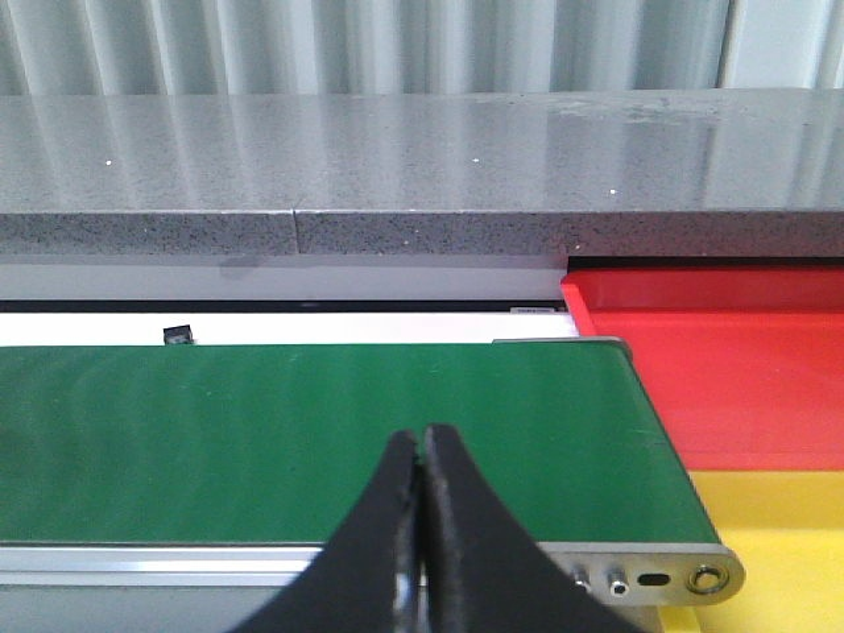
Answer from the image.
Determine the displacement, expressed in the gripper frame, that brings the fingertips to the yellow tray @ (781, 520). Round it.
Right by 18 cm / down by 15 cm / forward by 17 cm
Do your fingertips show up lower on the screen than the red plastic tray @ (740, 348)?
Yes
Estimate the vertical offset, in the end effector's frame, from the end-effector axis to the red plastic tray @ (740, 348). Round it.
Down by 13 cm
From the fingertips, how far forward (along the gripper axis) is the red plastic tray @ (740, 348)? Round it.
35 cm
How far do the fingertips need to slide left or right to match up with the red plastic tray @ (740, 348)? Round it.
Right by 24 cm
